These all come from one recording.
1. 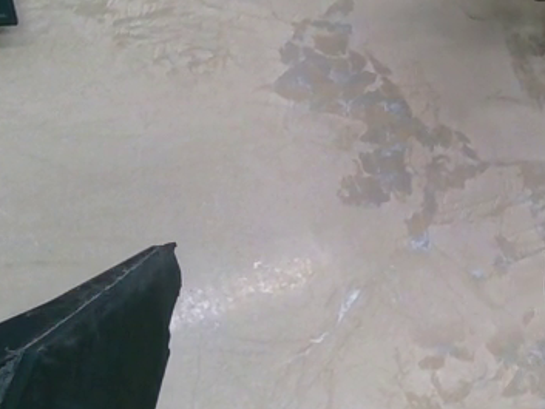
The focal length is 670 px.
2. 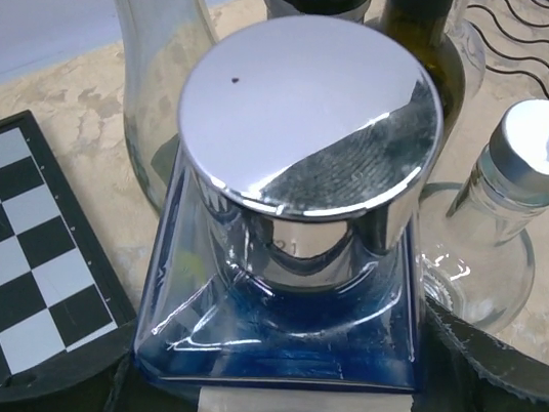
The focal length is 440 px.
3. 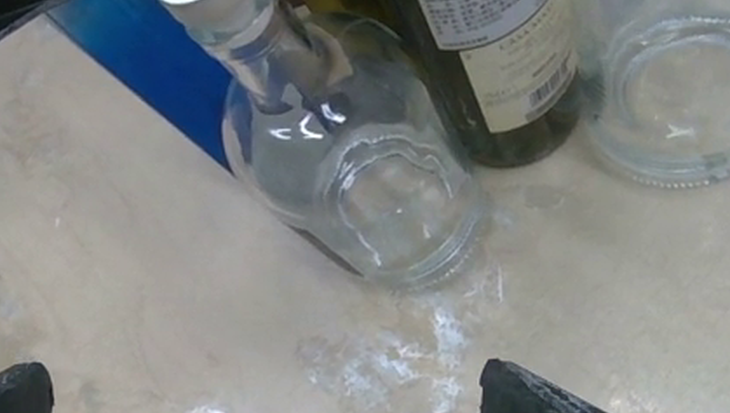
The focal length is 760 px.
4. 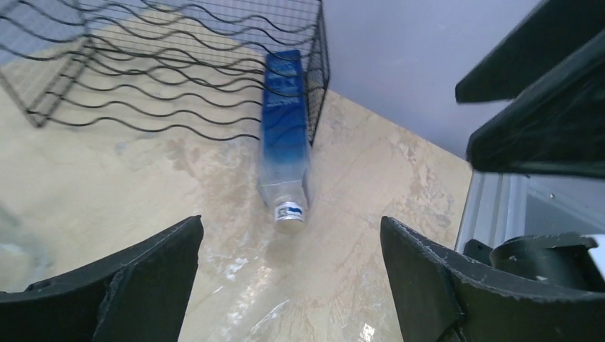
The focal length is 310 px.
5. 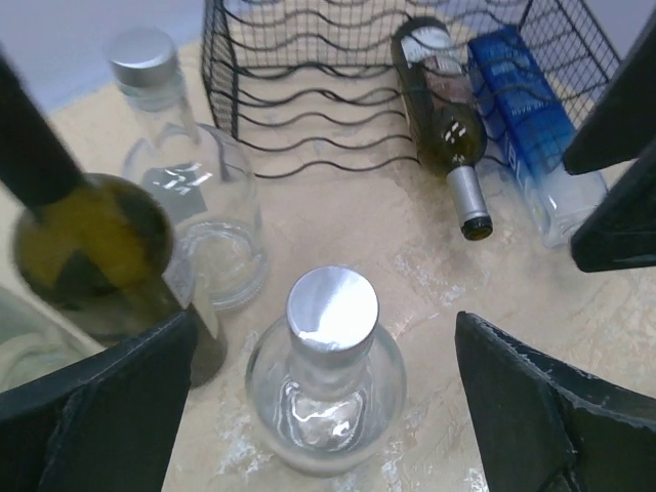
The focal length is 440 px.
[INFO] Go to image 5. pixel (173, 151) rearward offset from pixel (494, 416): 16 cm
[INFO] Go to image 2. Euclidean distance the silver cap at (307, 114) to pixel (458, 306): 17 cm
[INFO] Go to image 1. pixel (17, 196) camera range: 37 cm
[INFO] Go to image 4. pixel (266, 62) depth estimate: 49 cm
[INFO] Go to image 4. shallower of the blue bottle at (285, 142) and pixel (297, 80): the blue bottle at (285, 142)
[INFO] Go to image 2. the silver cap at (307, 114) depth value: 7 cm
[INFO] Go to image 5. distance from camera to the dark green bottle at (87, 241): 20 cm
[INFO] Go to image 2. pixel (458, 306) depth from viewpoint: 21 cm
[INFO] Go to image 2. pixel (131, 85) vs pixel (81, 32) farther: pixel (81, 32)
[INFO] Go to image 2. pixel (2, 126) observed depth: 43 cm
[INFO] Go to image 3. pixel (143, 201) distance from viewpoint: 51 cm
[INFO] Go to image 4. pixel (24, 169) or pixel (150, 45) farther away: pixel (150, 45)
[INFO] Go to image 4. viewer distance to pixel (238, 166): 43 cm
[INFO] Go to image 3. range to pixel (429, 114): 33 cm
